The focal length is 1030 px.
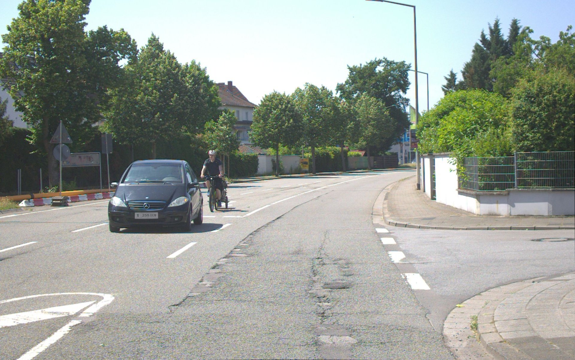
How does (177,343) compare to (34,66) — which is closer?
(177,343)

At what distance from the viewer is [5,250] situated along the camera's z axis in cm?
1769

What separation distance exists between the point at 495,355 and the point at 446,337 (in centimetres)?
80

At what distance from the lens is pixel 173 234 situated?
2146 cm

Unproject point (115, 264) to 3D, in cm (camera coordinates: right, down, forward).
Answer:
(-254, 130, 1529)

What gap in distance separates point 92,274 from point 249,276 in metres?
2.21

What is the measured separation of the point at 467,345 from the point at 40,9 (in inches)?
1742

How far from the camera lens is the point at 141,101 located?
2448 inches

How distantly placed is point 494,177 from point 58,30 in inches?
1132

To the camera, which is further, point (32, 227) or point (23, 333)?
point (32, 227)

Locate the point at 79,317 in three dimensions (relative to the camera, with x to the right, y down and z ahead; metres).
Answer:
(-2.06, 1.39, 10.23)

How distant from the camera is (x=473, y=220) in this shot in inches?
946

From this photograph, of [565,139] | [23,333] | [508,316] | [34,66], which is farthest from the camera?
[34,66]

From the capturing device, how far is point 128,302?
11.2 metres

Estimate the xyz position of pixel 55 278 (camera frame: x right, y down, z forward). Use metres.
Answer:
(-3.05, 1.34, 13.59)

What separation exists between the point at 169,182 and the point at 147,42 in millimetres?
32177

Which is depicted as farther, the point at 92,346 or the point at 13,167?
the point at 13,167

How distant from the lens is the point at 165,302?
36.9 ft

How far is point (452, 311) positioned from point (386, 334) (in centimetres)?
174

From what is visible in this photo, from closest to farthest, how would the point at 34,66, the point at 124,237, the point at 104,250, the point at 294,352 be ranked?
the point at 294,352 → the point at 104,250 → the point at 124,237 → the point at 34,66

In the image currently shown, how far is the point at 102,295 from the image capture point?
11800 millimetres

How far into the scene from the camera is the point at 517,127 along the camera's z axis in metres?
27.9

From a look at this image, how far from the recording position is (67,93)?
50.5 metres
